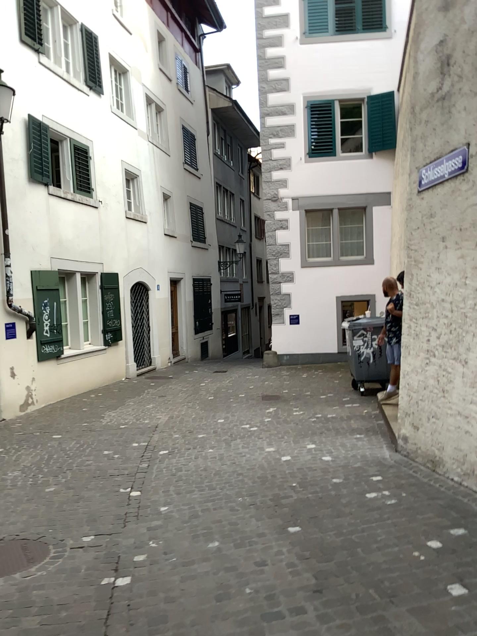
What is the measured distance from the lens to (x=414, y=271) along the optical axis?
485 centimetres

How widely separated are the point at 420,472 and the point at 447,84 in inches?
134

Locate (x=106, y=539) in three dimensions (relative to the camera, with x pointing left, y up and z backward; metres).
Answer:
(0.93, -1.62, -3.75)

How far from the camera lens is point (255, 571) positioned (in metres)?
3.07

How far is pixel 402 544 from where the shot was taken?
3.31m

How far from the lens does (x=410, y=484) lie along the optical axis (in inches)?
176

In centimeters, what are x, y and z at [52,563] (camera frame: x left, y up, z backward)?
(118, -160, -334)

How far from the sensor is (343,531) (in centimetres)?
357

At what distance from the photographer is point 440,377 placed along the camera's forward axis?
4.52 m

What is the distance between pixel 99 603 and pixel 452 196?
390 cm

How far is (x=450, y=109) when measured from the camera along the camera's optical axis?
4465 millimetres

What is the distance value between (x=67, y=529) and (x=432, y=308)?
3.50m

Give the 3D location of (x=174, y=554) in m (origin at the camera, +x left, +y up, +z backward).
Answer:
(0.41, -1.58, -3.42)

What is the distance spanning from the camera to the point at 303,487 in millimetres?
4637

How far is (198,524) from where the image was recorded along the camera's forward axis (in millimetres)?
3928
